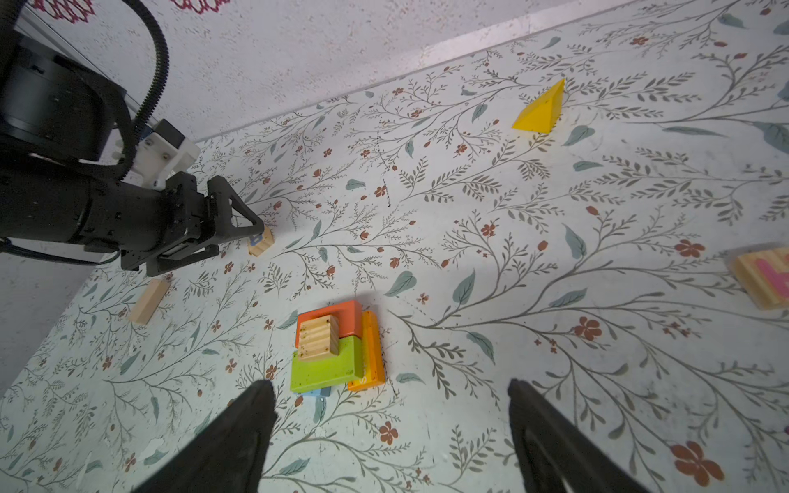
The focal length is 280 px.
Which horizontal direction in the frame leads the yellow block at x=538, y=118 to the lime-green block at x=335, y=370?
left
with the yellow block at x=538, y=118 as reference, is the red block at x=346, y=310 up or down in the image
down
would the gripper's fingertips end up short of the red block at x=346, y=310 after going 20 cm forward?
Nope.
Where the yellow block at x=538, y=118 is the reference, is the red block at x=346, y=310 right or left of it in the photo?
left
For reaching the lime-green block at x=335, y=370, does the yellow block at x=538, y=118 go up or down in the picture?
down
